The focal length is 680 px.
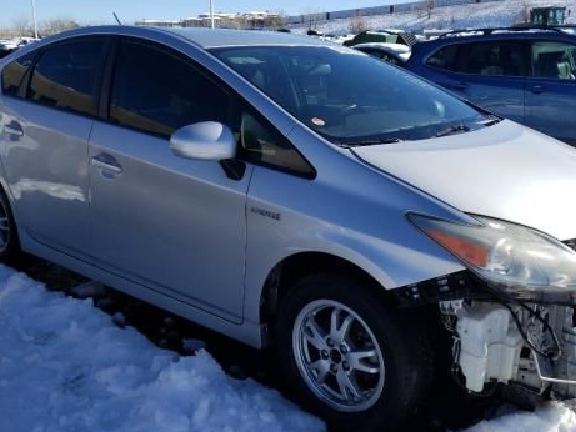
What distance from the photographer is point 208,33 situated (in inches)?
151

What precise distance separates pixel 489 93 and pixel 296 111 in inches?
246

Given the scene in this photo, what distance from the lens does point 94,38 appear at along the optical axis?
13.2 ft

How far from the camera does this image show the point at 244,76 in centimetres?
322

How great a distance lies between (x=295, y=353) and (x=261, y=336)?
208mm

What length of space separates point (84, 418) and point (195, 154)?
1.23 metres

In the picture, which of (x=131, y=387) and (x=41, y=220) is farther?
(x=41, y=220)

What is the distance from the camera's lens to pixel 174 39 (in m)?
3.57

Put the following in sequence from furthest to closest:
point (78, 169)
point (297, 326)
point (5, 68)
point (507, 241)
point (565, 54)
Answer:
point (565, 54)
point (5, 68)
point (78, 169)
point (297, 326)
point (507, 241)

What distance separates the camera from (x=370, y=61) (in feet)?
13.5

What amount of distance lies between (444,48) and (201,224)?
689 centimetres

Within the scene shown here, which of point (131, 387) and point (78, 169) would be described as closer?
point (131, 387)

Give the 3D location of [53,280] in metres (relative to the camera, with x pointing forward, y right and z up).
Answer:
(4.59, -1.56, -0.43)

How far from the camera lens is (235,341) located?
12.2 ft

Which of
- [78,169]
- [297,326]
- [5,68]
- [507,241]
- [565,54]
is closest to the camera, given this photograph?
[507,241]

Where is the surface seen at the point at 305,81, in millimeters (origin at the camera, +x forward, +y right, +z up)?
(3462, 90, 689)

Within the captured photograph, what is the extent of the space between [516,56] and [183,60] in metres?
6.27

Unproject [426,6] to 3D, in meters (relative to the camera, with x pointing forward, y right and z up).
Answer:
(76.66, 15.89, 23.99)

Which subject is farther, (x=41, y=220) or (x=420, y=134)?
(x=41, y=220)

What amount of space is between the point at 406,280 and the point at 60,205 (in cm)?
232

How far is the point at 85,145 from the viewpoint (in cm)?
373

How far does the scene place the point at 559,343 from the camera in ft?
8.34

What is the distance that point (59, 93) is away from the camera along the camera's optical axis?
409 cm
